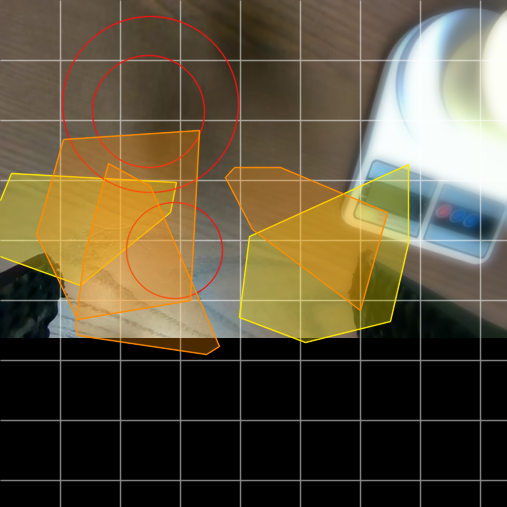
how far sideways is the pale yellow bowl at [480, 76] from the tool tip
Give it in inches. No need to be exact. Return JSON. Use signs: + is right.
{"right_in": 8}
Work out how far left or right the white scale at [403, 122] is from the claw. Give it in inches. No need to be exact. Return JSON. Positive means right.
{"right_in": 7}
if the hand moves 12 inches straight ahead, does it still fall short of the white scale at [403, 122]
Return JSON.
{"estimate": false}
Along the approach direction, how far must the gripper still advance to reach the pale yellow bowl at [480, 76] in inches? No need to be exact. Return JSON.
{"estimate_in": 6}
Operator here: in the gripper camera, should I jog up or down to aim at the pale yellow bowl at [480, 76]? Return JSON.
{"estimate": "up"}
